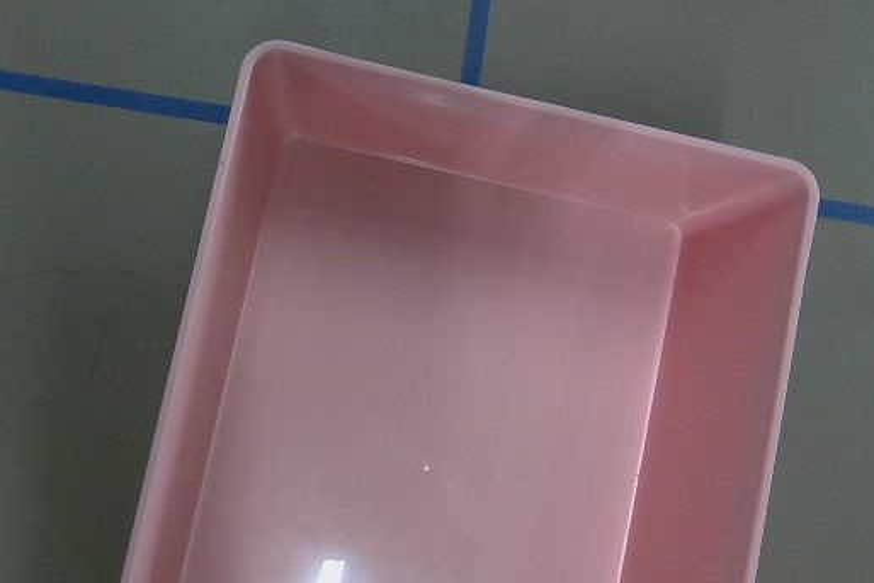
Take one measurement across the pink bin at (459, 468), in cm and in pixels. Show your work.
Physical size ≈ 24.5 cm
Opposite edges: (172, 369), (766, 506)
Apparent size = sqrt((766 - 172)^2 + (506 - 369)^2) = 610 px
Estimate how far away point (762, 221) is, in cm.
35.8
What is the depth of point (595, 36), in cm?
43.2
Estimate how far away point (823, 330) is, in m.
0.433
